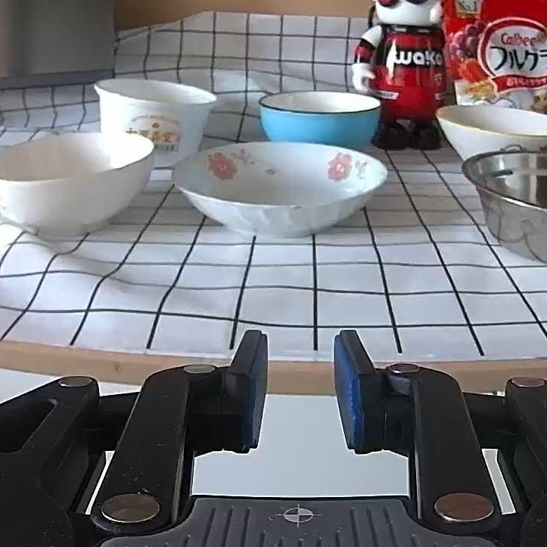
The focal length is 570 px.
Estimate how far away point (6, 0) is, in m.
0.656
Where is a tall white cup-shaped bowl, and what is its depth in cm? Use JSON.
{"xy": [155, 120], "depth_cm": 58.5}
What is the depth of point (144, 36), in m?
0.764
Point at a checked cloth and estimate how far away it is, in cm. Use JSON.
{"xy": [295, 283], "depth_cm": 38.1}
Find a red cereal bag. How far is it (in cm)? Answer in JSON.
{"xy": [514, 45], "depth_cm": 66.6}
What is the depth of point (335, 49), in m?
0.789
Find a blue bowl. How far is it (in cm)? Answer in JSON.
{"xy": [319, 116], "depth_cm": 57.0}
